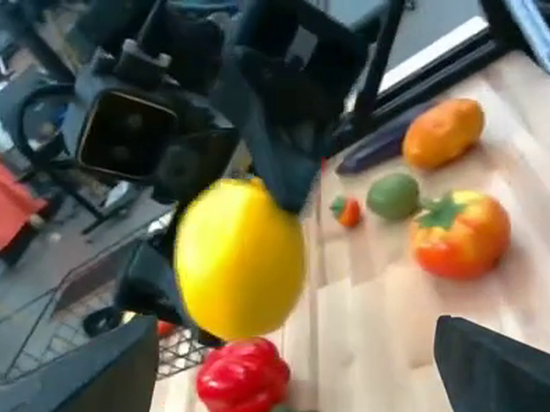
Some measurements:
To pick up the lemon, how wide is it across?
Around 50 millimeters.
Say which is nearer to the lens: the lemon or the red pepper located at (x=243, y=374).
The lemon.
